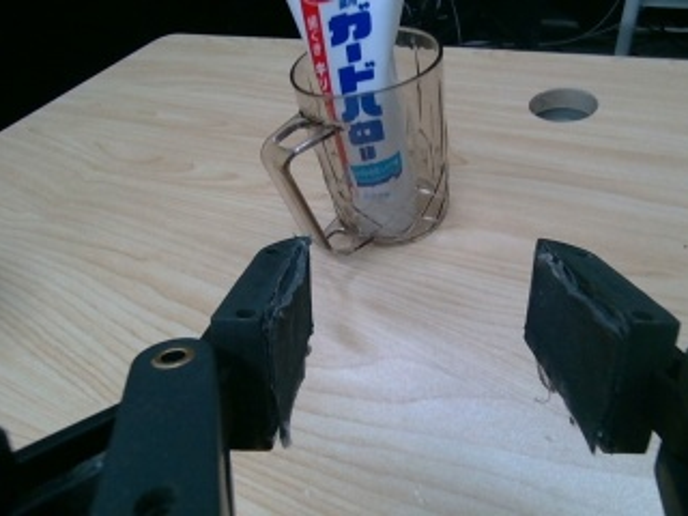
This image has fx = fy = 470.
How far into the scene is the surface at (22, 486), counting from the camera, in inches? 2.5 inches
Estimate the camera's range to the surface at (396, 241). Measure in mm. 276 millimeters
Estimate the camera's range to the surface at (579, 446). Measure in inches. 7.1 inches
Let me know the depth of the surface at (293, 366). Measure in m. 0.086 meters
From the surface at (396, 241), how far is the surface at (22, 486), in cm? 22.8 centimeters
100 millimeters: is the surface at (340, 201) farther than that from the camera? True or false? True
